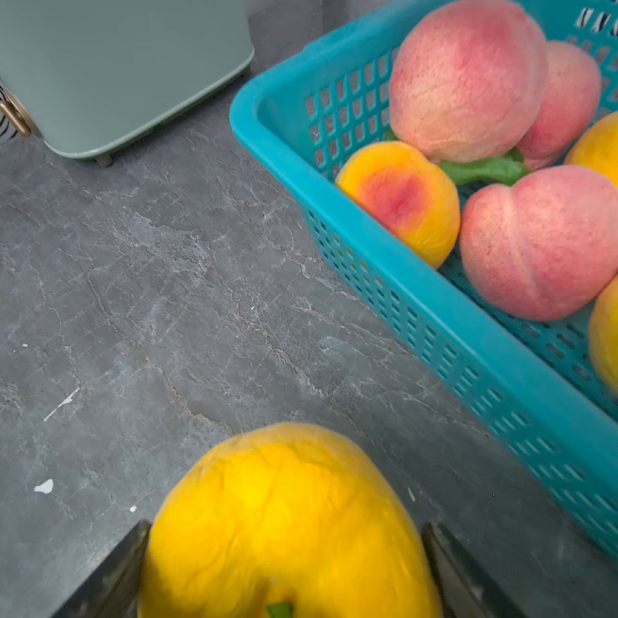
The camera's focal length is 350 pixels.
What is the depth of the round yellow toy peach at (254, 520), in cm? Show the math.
Physical size ≈ 6.1 cm
Edges: (155, 520), (411, 520)
Apparent size = 411 - 155 = 256 px
Distance from the camera = focal length * physical size / apparent size = 350 * 6.1 / 256 = 8.3 cm
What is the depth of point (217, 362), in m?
0.22
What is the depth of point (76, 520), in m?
0.18
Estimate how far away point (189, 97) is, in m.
0.34
